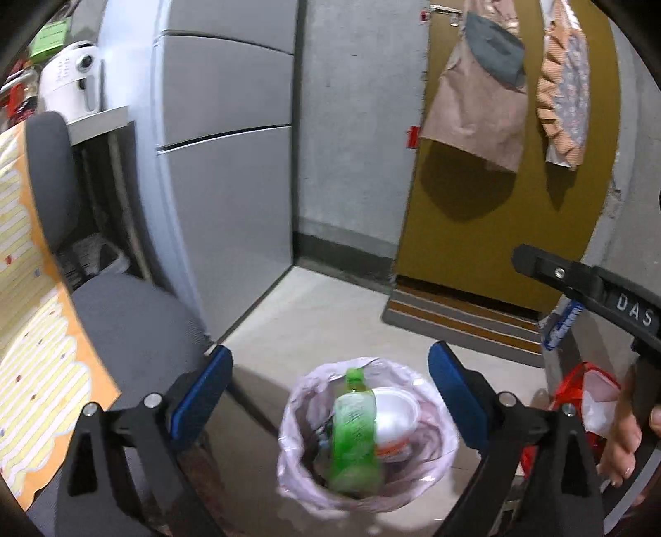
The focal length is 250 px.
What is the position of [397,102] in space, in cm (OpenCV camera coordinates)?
(22.0, -57.2, 66.2)

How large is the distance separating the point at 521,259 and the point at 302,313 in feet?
2.69

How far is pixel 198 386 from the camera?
0.254 feet

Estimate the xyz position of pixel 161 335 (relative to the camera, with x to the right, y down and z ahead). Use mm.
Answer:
(-173, 58, 215)

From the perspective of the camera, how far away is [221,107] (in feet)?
1.53

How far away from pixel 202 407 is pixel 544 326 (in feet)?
4.17

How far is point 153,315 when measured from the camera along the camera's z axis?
23.5 centimetres

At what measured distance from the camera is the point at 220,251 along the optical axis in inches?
25.80

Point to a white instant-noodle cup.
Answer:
(394, 421)

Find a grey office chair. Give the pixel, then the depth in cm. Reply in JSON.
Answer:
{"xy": [136, 326], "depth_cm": 22.0}

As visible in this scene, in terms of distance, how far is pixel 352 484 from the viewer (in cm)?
22.3

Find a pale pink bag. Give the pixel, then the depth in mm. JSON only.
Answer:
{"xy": [289, 458], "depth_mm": 283}

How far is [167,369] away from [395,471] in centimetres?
43.2

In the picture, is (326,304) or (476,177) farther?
(326,304)

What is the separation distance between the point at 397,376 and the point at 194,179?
23.28 inches

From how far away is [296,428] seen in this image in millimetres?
327

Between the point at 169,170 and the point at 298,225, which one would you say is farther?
the point at 298,225

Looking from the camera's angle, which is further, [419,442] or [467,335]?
[467,335]

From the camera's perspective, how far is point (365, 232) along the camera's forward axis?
0.98 m

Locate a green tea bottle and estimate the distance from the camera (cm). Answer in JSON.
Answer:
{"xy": [355, 429], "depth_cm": 26.4}

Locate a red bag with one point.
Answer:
(578, 397)

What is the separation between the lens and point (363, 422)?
0.888 feet

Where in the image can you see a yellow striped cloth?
(37, 371)
